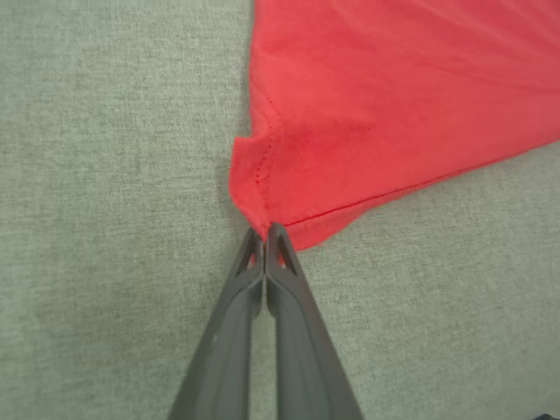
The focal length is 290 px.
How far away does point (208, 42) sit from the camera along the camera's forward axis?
0.405 feet

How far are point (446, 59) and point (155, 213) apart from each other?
16.8 centimetres

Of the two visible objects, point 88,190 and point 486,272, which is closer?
point 88,190

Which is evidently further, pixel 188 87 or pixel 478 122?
pixel 478 122

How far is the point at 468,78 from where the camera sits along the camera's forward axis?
0.158 metres

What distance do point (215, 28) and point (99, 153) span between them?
0.078 m

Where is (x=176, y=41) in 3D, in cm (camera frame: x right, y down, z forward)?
(-4.5, -7.3, 11.9)

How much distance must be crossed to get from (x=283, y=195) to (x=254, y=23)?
83 millimetres

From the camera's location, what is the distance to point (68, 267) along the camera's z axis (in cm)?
8.7

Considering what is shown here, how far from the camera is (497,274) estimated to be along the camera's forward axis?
5.44 inches

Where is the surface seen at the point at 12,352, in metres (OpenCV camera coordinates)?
(-0.080, 0.043, 0.079)

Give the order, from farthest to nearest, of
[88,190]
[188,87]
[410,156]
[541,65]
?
[541,65]
[410,156]
[188,87]
[88,190]

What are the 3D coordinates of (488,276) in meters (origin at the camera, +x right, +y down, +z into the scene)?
(0.095, 0.030, 0.136)

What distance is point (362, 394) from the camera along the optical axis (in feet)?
0.354

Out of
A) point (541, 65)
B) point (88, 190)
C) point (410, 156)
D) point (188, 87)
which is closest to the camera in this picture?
point (88, 190)

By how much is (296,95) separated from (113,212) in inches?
3.34

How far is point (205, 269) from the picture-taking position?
0.325 feet

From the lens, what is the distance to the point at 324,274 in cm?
11.1

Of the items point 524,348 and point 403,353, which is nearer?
point 403,353

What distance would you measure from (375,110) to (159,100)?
95 millimetres

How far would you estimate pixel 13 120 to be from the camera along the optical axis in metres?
0.092

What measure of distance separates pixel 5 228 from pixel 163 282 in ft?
0.173

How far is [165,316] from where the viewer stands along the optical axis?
0.093 m
